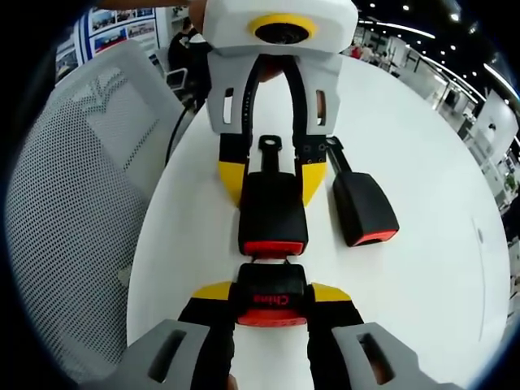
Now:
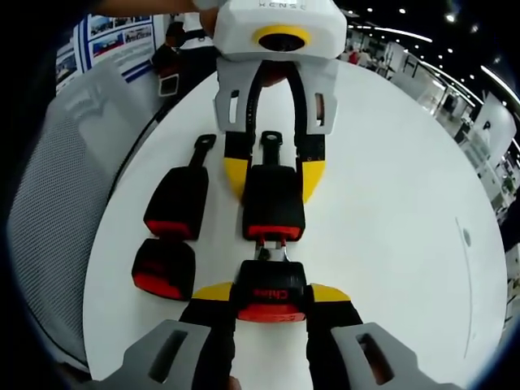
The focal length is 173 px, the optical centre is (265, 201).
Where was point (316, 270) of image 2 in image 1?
[393, 267]
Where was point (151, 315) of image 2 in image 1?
[244, 346]
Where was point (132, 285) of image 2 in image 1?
hidden
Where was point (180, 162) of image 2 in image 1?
hidden
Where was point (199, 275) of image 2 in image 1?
hidden
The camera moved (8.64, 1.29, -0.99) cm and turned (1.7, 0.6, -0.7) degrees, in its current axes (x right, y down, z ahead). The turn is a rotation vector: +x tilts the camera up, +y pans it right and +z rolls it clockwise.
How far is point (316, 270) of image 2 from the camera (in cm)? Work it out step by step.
In image 1: (393, 267)
Lens distortion: too large to triangulate
Depth: about 14.4 cm
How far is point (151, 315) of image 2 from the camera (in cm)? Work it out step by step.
In image 1: (244, 346)
Lens distortion: too large to triangulate
Depth: about 10.8 cm
